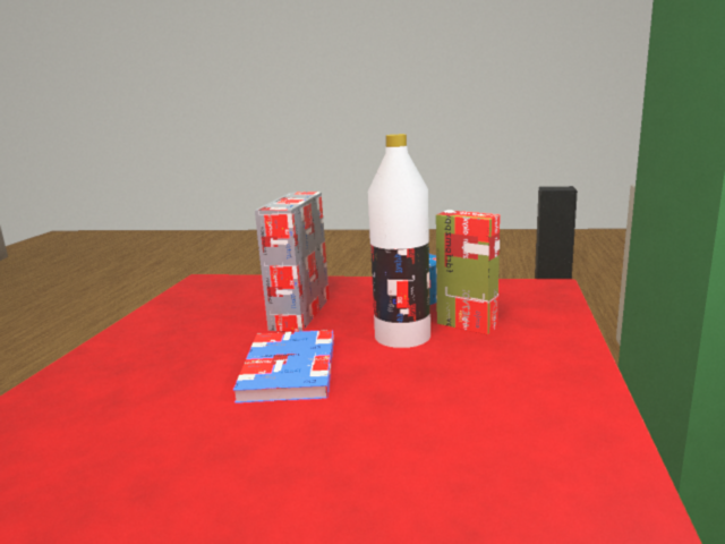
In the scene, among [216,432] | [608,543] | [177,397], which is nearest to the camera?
[608,543]

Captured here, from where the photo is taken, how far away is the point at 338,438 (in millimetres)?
632

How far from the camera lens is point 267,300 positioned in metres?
0.92

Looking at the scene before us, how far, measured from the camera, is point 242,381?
28.81 inches

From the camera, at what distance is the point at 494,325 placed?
0.89m

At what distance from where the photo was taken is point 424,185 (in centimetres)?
80.0

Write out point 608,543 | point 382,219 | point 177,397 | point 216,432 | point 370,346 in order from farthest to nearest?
point 370,346, point 382,219, point 177,397, point 216,432, point 608,543

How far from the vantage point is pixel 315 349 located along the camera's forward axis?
812 mm

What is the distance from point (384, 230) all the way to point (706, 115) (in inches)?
36.83

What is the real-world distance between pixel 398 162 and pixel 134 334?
0.54m

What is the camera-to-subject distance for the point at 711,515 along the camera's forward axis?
4.640 ft

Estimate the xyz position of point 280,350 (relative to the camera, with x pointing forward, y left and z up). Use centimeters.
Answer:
(81.5, 12.0, -11.5)

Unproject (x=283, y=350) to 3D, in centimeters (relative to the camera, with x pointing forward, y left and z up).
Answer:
(81.4, 11.5, -11.5)

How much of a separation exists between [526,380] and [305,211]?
436mm

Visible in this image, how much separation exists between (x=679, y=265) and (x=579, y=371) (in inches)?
34.36

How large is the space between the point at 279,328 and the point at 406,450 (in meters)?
0.39

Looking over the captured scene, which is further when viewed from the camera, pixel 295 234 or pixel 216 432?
pixel 295 234

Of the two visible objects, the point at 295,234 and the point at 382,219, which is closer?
the point at 382,219

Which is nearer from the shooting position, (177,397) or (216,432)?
(216,432)

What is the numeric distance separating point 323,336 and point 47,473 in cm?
39.7

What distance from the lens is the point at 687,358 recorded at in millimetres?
1369

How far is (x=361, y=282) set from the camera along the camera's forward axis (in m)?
1.15

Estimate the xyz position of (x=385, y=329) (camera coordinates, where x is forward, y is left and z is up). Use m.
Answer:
(0.847, -0.035, -0.087)
